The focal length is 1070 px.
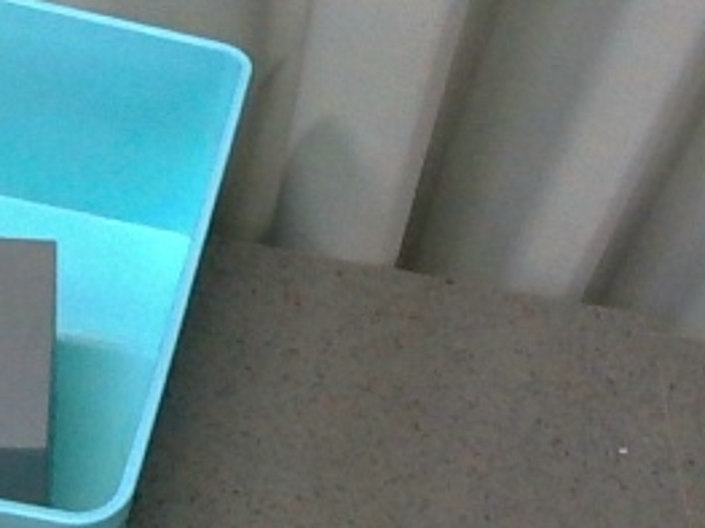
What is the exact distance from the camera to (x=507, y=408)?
47.3 cm

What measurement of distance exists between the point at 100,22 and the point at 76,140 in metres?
0.058

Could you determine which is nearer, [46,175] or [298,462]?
[298,462]

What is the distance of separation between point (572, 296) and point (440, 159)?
0.102 metres

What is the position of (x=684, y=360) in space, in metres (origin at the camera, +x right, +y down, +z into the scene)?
(0.165, 0.048, 0.525)

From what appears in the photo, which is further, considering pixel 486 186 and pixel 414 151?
pixel 486 186

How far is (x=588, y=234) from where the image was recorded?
522mm

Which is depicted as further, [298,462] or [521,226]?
[521,226]

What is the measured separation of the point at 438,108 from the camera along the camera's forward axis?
47.7cm

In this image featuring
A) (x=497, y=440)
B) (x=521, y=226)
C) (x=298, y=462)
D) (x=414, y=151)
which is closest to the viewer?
(x=298, y=462)

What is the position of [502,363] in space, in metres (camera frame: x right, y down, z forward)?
(0.070, 0.047, 0.494)

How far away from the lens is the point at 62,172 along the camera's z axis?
1.598 feet

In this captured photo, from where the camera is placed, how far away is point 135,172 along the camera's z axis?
486 millimetres

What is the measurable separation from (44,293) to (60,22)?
0.143 meters

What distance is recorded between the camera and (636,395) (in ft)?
1.631

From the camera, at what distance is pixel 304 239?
541 millimetres

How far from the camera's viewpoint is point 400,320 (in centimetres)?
50.1

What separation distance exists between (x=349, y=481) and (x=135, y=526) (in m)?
0.088

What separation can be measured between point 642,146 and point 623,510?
0.163 meters

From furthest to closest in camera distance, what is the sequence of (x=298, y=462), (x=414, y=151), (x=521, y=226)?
1. (x=521, y=226)
2. (x=414, y=151)
3. (x=298, y=462)

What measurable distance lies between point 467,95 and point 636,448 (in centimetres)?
17.9

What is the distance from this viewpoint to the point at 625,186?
50.0 centimetres

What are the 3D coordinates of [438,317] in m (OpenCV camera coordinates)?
(0.041, 0.026, 0.509)
